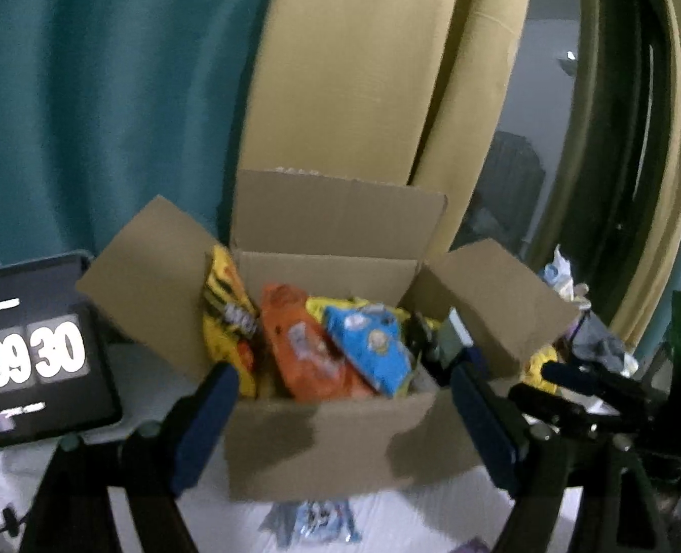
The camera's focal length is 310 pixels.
Along the camera's viewing axis, the spot at (x=287, y=136) is 302 mm out.
The camera is separated from the spot at (x=122, y=77) by 171 mm.
Measured from the camera, the closer of the spot at (x=207, y=189) and the spot at (x=404, y=304) is the spot at (x=207, y=189).
